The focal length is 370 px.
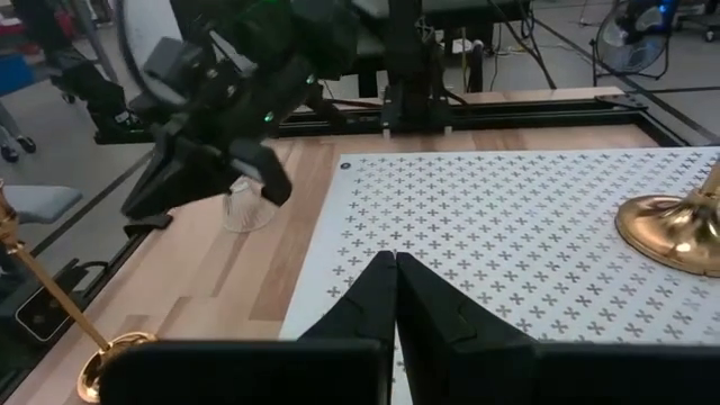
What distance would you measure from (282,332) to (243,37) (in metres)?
0.240

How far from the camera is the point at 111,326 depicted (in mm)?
364

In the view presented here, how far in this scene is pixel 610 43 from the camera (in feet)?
9.917

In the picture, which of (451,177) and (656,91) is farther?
(656,91)

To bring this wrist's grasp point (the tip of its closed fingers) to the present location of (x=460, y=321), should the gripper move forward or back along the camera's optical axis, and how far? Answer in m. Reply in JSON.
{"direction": "back", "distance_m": 0.045}

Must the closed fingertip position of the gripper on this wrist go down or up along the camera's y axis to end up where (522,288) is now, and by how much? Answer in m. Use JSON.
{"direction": "down", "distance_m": 0.025}

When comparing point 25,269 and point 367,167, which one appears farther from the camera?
point 25,269

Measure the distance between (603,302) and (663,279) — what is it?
1.49 inches

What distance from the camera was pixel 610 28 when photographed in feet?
10.022

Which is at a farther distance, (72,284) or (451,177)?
(72,284)

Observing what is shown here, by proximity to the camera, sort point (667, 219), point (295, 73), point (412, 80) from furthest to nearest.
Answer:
point (412, 80), point (295, 73), point (667, 219)

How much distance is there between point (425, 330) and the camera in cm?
7.0

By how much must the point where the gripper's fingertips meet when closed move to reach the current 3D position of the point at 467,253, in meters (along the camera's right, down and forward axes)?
(0.052, 0.010, 0.107)

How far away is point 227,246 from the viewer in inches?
17.61

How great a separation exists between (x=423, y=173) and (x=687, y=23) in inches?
196.93

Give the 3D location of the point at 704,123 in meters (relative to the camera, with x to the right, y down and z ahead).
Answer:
(2.166, -0.522, 2.300)

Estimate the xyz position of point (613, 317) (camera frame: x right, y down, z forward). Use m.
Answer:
(0.120, 0.053, 0.173)

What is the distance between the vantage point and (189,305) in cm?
37.8

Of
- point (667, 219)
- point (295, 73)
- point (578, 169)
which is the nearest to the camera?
point (667, 219)

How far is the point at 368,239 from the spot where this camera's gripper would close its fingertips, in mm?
124

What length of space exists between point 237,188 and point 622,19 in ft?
12.260

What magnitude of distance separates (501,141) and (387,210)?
41.8 centimetres

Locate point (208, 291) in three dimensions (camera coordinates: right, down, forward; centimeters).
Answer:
(-16.3, 9.2, 39.2)

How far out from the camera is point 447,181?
27.8 cm

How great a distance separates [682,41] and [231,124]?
15.649 feet

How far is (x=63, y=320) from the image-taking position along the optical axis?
36.0 cm

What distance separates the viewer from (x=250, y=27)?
0.296 metres
